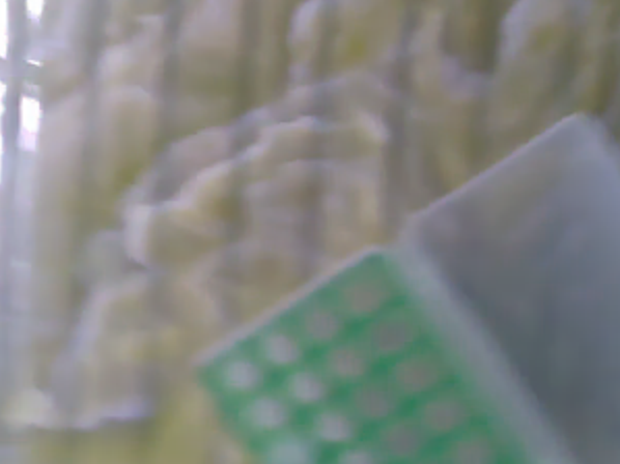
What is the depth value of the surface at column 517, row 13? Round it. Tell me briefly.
Somewhere near 46 centimetres.
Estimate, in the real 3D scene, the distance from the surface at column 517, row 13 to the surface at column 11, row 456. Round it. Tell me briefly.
Looks like 35 centimetres.
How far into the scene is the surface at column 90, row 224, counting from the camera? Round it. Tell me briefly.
49 centimetres, roughly.
